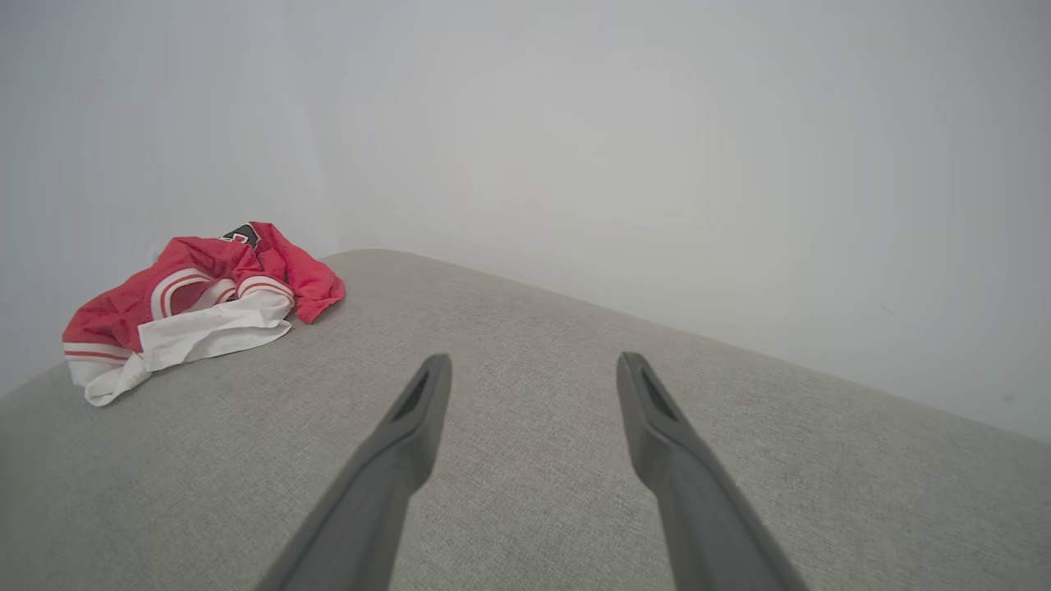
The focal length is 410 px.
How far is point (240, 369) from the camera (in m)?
0.37
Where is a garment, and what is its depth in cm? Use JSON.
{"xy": [190, 304], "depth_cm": 39.8}
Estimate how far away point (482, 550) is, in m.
0.22
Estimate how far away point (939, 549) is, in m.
0.22
